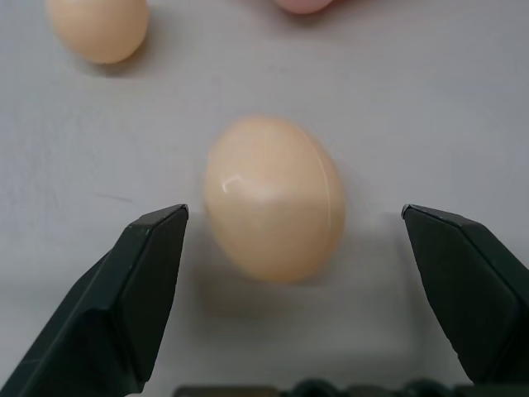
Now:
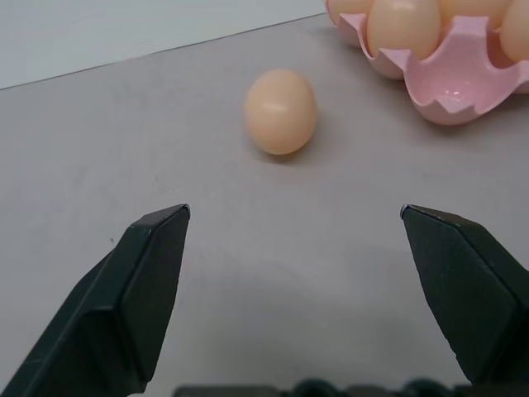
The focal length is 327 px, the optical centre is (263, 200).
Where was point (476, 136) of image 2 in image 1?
[334, 23]
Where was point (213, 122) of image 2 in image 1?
[19, 30]
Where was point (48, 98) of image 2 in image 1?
out of view
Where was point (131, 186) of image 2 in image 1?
out of view
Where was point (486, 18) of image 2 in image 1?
out of view
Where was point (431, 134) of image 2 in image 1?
[286, 25]
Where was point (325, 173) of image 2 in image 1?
[164, 80]
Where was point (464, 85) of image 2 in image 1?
out of view
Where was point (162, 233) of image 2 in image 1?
on the gripper
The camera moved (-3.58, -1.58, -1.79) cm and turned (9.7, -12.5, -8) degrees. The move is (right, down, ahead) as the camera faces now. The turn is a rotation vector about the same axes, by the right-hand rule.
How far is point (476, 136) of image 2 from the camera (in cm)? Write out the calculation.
Match in image 1: (334, 23)
Lens distortion: small
Corrected for the turn = (334, 23) rotated by (-9.7, 12.5, 8) degrees = (426, 95)
Disparity in x = 426 - 476 = -50 px
Pixels from centre = 426 - 263 = 163 px
Depth = (focal length * move right - pixels from centre * move ahead) / disparity = (327 * (-3.58) - 163 * (-1.79)) / (-50) = (-1170.66 - (-291.77)) / (-50) = -878.89 / (-50) = 17.6 cm
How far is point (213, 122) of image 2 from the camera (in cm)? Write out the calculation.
Match in image 1: (19, 30)
Lens distortion: small
Corrected for the turn = (19, 30) rotated by (-9.7, 12.5, 8) degrees = (145, 88)
Disparity in x = 145 - 213 = -68 px
Pixels from centre = 145 - 263 = -118 px
Depth = (focal length * move right - pixels from centre * move ahead) / disparity = (327 * (-3.58) - (-118) * (-1.79)) / (-68) = (-1170.66 - 211.22) / (-68) = -1381.88 / (-68) = 20.3 cm
